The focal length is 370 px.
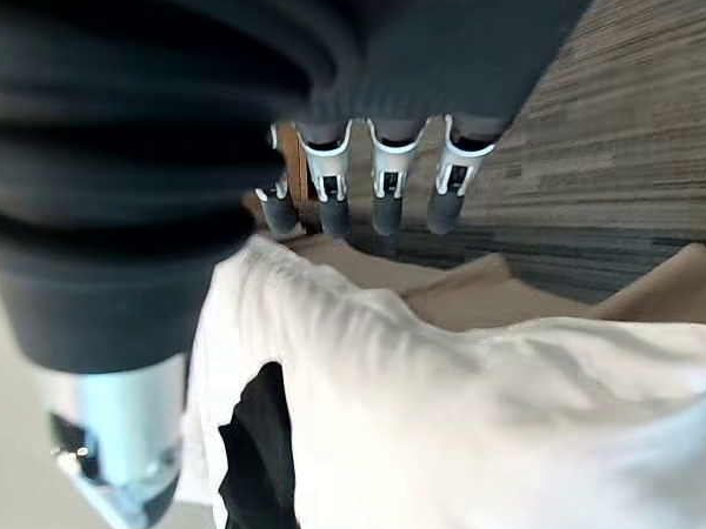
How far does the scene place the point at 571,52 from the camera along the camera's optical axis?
914mm

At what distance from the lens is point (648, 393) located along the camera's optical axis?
0.545ft

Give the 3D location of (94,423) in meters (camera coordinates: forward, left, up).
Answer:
(0.101, 0.074, -0.046)

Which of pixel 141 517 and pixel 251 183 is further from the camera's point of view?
pixel 141 517

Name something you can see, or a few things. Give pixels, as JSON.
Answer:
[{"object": "black garment", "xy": [262, 461]}]

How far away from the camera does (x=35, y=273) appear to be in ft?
0.211

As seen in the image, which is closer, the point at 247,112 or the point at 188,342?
the point at 247,112

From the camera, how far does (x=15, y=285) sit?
0.229 feet

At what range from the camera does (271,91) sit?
63 mm

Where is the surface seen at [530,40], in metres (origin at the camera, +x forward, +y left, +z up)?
(0.074, -0.033, 0.042)

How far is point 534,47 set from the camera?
0.249 feet

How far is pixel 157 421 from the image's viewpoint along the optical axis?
10.8cm

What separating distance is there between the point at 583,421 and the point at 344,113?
6.66 inches

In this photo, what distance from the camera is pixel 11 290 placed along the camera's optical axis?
0.071m

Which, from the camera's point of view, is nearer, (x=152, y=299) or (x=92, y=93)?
(x=92, y=93)

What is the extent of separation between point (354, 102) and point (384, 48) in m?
0.014

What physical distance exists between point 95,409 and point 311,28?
0.348ft

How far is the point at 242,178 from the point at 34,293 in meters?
0.048
